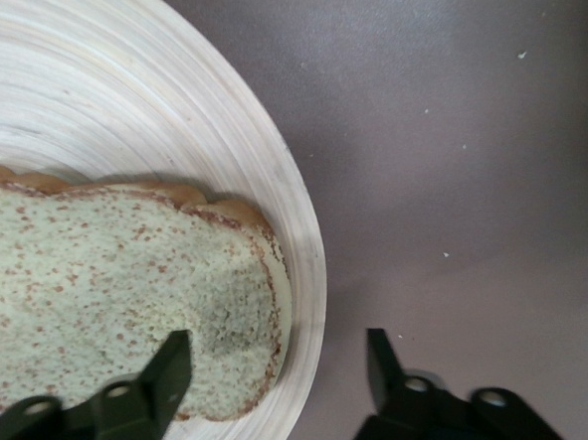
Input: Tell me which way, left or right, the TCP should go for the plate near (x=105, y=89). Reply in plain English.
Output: The side of the gripper that the plate near (x=105, y=89) is on is the left.
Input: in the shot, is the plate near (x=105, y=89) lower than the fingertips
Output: No.
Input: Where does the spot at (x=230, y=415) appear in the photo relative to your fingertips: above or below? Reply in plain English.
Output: The spot at (x=230, y=415) appears below the fingertips in the photo.
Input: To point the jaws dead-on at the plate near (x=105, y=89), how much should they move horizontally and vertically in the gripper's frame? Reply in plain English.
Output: To line the gripper up with the plate near (x=105, y=89) in its own frame, it should move 0.071 metres to the left and 0.107 metres up.
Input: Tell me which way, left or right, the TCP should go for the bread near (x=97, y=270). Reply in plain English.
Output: The side of the gripper that the bread near (x=97, y=270) is on is the left.
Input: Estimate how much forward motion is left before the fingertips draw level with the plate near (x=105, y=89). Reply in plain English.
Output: In the pointing direction, the distance still to close between the jaws and the plate near (x=105, y=89) is 0.007 metres.
